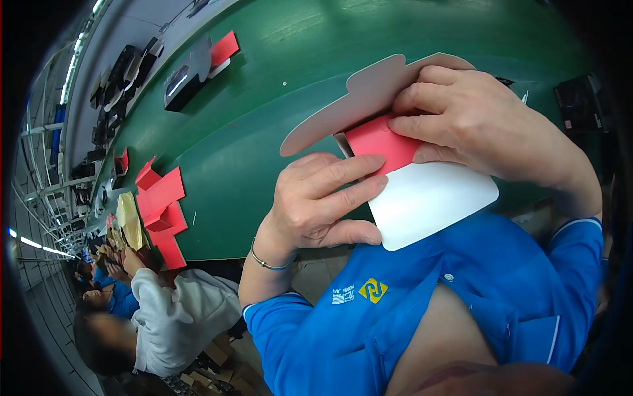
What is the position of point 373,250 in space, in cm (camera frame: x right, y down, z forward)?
(6.7, 5.1, 23.9)

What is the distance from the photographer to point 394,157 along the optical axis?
0.164m

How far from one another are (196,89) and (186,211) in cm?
33.4

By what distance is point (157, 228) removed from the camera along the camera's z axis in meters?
0.538

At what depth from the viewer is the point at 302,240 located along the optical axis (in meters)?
0.172

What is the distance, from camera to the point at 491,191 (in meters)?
0.112

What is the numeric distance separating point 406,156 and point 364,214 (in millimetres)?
64

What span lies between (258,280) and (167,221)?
0.463 meters

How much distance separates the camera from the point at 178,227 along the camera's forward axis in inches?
19.22

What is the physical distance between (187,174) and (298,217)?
44.8cm

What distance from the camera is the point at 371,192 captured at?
0.524 ft

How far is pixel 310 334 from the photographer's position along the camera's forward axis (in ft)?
0.622

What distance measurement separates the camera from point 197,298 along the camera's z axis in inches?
21.63

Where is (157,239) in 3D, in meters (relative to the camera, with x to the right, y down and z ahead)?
(-0.584, 0.113, 0.545)

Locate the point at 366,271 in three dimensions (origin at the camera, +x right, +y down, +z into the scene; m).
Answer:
(0.054, 0.072, 0.221)

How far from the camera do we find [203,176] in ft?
1.403

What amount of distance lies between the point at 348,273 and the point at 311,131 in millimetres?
164
